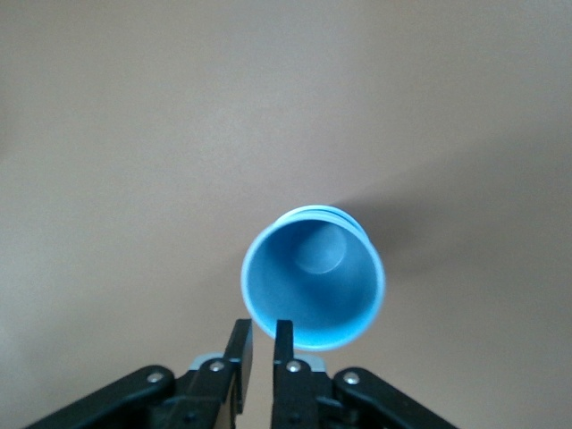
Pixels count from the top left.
Check whether the end effector's approach axis comes within 2cm of the light-blue cup. True or false?
Answer: False.
If the end effector travels 8cm straight along where it's pointed, does it stop short of the light-blue cup? True or false?
Answer: True.
